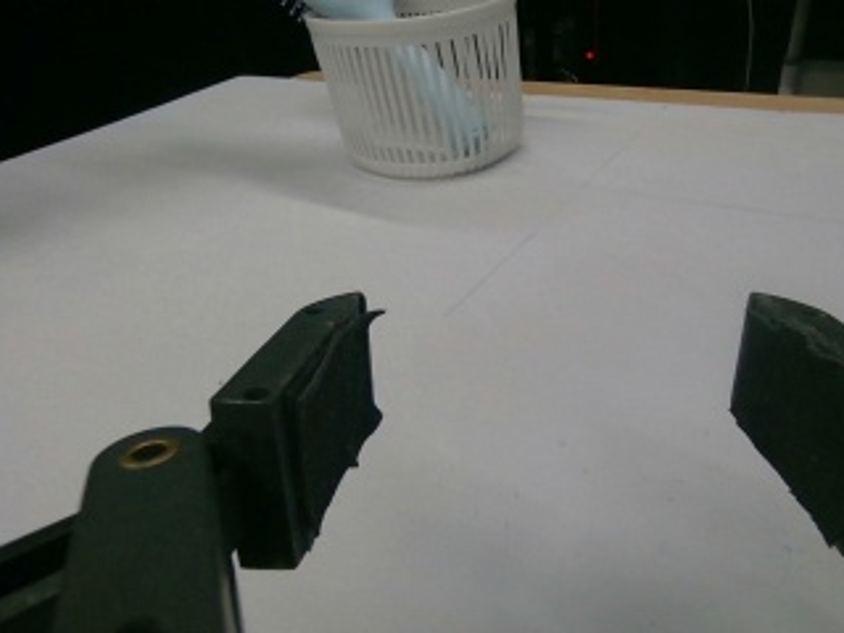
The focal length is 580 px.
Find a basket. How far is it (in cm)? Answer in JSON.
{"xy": [420, 72], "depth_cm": 31.3}
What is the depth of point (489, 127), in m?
0.350
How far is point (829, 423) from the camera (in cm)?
7.9
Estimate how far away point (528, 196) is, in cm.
32.6
